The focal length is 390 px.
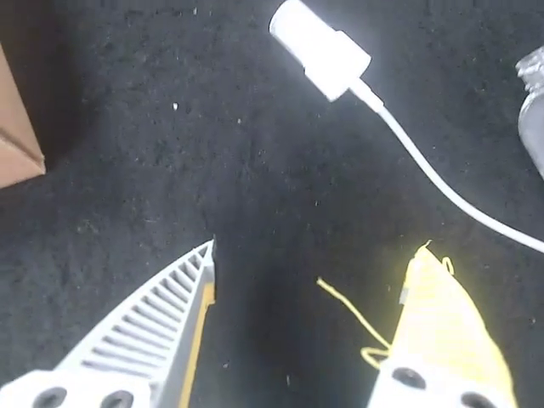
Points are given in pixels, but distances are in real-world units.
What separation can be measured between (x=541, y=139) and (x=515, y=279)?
6.0cm

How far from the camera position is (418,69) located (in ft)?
0.609

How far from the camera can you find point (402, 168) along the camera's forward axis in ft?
0.563

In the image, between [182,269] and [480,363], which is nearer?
[480,363]

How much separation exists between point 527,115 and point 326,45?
9.2 cm

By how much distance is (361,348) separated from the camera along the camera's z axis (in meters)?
0.150

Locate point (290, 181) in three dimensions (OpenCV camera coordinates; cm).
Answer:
(1.2, -0.7, 16.3)

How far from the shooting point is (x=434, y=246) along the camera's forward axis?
16.5 cm

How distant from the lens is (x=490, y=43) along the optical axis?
0.643ft

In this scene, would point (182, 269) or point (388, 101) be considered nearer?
point (182, 269)

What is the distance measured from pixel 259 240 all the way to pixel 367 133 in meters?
0.069

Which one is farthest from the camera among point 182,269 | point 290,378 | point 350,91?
point 350,91

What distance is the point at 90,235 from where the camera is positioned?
5.79 inches

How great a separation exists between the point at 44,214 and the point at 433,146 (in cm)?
16.5

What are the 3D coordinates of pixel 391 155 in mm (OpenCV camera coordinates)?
(58, -19, 172)

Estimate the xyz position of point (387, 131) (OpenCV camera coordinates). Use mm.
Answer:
(57, -30, 175)

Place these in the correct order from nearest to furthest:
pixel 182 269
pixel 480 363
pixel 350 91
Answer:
1. pixel 480 363
2. pixel 182 269
3. pixel 350 91

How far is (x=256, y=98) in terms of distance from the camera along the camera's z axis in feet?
0.559

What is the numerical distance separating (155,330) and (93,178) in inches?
3.36

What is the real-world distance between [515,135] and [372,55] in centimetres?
7.8

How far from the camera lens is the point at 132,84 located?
0.165 m

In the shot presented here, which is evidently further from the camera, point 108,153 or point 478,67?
point 478,67

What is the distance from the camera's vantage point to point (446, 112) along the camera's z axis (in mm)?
182
